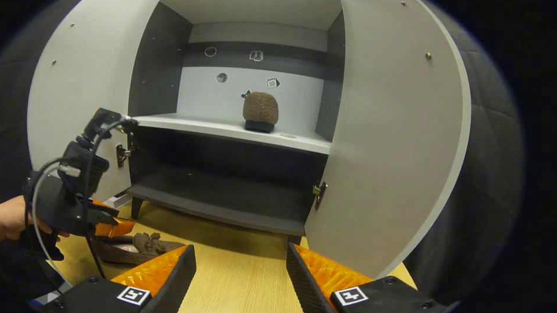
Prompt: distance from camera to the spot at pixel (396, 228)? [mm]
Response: 134 mm

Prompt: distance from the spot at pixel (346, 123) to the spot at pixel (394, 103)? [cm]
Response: 13 cm

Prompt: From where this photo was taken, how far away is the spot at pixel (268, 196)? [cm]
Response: 51 cm

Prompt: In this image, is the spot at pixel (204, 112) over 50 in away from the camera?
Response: No

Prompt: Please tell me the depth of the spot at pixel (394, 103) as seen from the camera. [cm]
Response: 17 cm

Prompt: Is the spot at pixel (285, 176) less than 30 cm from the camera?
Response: No

